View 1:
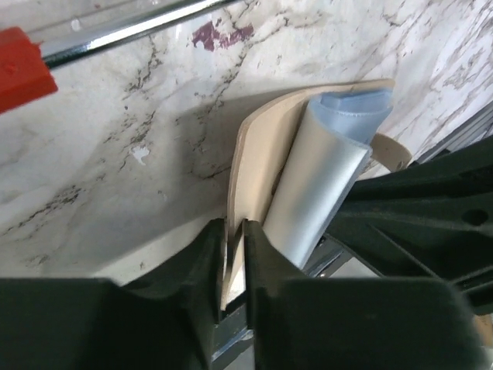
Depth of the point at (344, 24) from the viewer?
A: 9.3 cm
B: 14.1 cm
B: 14.1 cm
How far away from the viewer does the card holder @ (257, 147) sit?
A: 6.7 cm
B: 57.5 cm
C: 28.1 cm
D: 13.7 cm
D: 13.7 cm
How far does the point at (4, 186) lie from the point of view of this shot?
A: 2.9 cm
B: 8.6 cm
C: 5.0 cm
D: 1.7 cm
B: 8.6 cm
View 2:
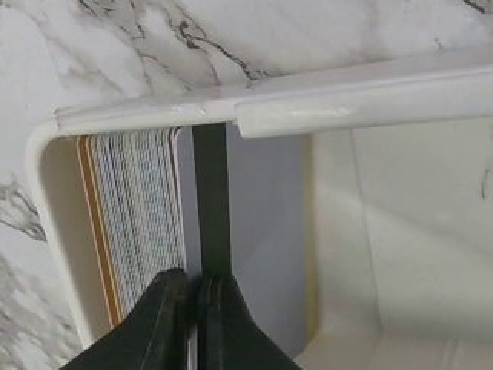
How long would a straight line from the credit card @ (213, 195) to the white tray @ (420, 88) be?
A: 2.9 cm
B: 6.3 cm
B: 6.3 cm
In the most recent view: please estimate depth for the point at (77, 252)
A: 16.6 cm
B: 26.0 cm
A: 16.6 cm
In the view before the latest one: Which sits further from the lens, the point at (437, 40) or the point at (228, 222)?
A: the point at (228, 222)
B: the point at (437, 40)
B: the point at (437, 40)
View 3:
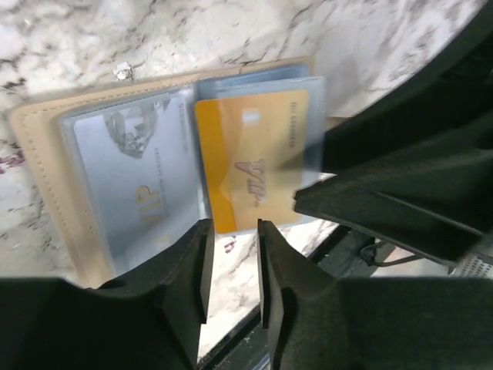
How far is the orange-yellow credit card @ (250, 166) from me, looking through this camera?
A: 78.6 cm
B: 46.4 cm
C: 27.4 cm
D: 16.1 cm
D: 16.1 cm
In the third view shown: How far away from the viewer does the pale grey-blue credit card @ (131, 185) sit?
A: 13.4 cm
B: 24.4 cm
A: 13.4 cm
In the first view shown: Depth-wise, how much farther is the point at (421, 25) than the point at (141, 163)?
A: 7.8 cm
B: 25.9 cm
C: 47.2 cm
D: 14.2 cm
A: 7.8 cm
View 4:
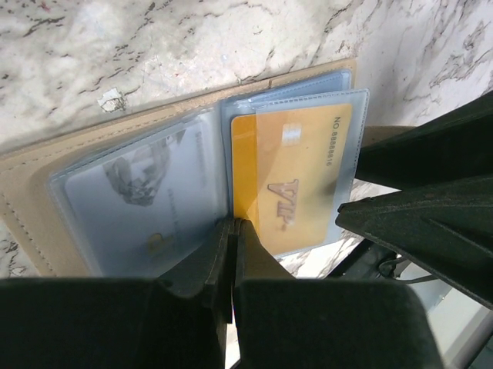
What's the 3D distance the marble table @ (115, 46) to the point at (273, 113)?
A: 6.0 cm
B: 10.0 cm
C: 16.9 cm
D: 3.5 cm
A: 6.0 cm
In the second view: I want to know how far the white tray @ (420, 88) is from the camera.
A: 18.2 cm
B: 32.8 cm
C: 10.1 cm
C: 10.1 cm
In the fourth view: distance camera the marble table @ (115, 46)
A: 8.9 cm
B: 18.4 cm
A: 8.9 cm
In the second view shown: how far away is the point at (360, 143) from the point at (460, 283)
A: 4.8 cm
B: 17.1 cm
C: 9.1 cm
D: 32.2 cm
A: 4.8 cm
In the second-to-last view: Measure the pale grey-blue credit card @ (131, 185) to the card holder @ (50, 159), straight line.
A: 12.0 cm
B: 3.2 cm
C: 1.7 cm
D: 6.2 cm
B: 3.2 cm
